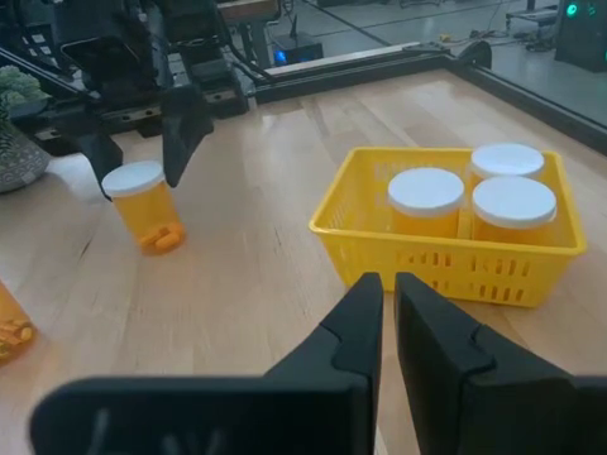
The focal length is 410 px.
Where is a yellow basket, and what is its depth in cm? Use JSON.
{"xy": [507, 273], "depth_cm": 23.1}
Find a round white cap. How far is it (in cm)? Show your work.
Location: (130, 178)
Edge pixels: (104, 188), (162, 168)
Span in the image = √((162 - 104)² + (188 - 168)²) = 61 px
Physical span ≈ 4.3 cm
Depth = focal length × physical span / span in the image = 410 × 4.3 / 61 = 28.9 cm
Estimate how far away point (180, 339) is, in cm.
26.1
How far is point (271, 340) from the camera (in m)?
0.253
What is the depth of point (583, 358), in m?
0.221
